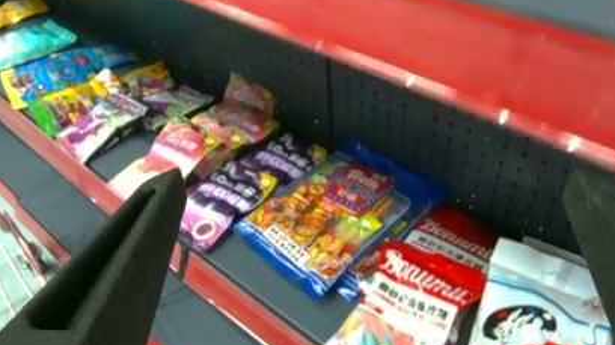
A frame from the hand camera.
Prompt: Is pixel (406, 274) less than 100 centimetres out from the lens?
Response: yes

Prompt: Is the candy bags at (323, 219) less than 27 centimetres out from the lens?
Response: no

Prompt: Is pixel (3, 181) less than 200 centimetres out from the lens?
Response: yes

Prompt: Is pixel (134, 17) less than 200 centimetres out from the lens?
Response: yes

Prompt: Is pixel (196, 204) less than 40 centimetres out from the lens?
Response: no

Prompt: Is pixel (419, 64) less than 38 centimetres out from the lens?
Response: yes

